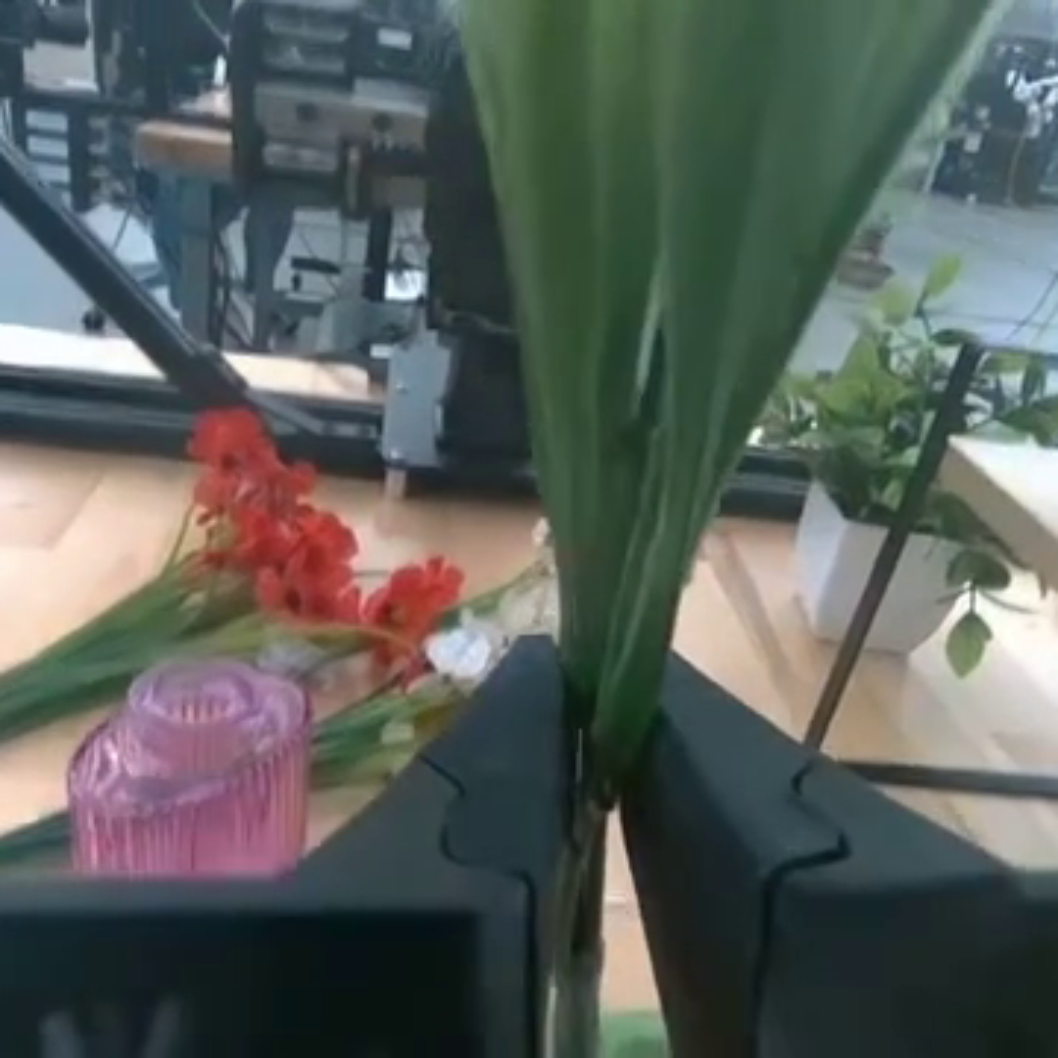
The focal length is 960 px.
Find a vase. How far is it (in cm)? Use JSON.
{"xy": [186, 783], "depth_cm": 23.4}
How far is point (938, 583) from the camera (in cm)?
41.7
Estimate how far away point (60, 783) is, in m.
0.310
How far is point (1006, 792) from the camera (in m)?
0.383
